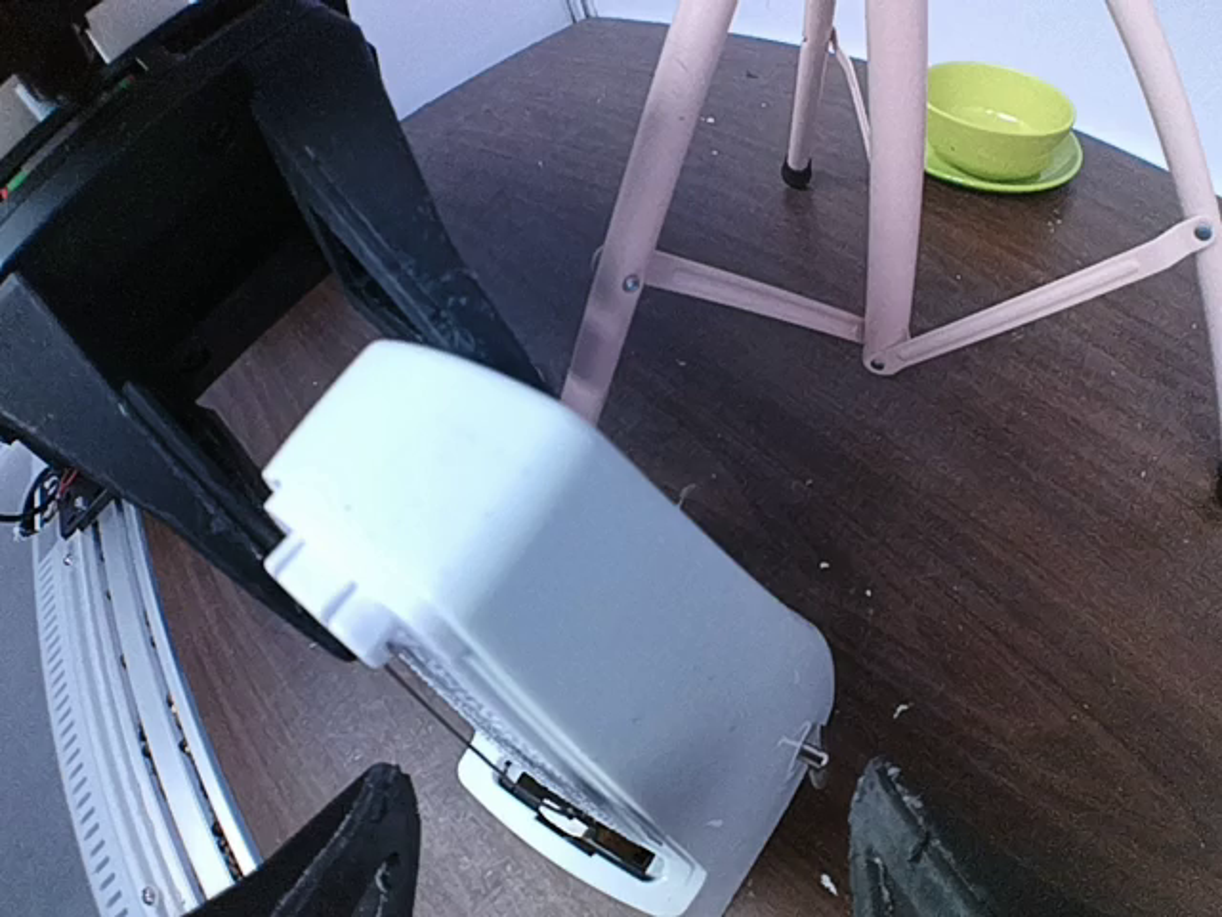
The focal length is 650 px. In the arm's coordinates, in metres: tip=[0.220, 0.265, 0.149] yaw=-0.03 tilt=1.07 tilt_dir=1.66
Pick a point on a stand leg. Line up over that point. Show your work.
Stand leg: pixel (697, 33)
Going straight down, the gripper lands at: (631, 801)
Offset right in the picture ≈ 0.032 m
Offset up in the picture ≈ 0.139 m
Picture right, in the arm's axes = (cos(yaw), sin(yaw)) = (cos(-0.03), sin(-0.03)) = (1.000, -0.030)
Picture up, in the arm's axes = (-sin(yaw), cos(yaw)) = (0.030, 1.000)
Move = offset right × picture right + offset up × picture up = 0.032 × (1.000, -0.030) + 0.139 × (0.030, 1.000) = (0.036, 0.138) m
New position = tip + move = (0.220, 0.265) + (0.036, 0.138) = (0.256, 0.403) m
Distance to move = √(0.036² + 0.138²) = 0.143 m
Lined up before the move (within 0.02 m)? 0.143 ≥ 0.02, so no
